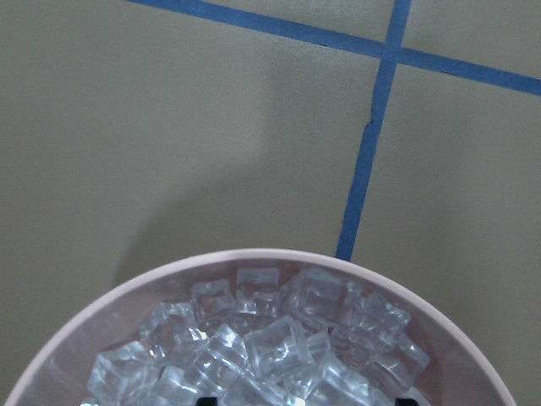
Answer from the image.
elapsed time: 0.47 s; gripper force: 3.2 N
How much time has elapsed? 0.47 s
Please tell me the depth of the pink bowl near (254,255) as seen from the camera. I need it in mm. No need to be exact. The camera is separated from the pink bowl near (254,255) by 137 mm.
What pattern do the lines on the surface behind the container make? The lines cross each other to form a grid.
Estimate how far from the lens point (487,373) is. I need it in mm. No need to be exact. Measured from the camera, point (487,373) is 137 mm away.
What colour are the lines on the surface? The lines are blue.
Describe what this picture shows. A pale pink round container holding many clear, cube-like pieces sits on a beige surface marked with crossing blue lines.
